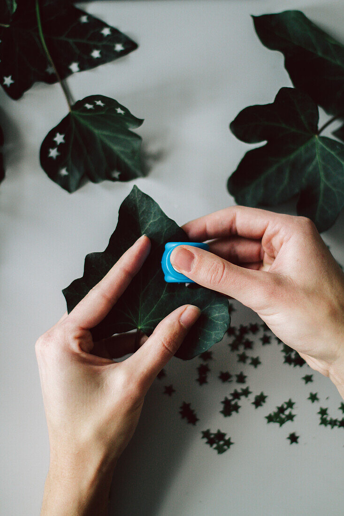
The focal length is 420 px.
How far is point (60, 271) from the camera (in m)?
0.301
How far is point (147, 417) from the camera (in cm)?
29.5
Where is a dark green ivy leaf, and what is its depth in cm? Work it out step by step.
Pixel: (149, 280)
Edge pixels: (114, 231), (204, 350)
Apparent size = sqrt((204 - 114)^2 + (350 - 231)^2) = 149 px
Physical size ≈ 9.5 cm
Depth = focal length * physical size / apparent size = 420 * 9.5 / 149 = 26.8 cm
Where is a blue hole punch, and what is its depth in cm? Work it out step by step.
Pixel: (168, 266)
Edge pixels: (165, 281), (188, 242)
Apparent size = sqrt((188 - 165)^2 + (281 - 242)^2) = 45 px
Physical size ≈ 2.8 cm
Depth = focal length * physical size / apparent size = 420 * 2.8 / 45 = 26.1 cm
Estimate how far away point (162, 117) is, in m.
0.311
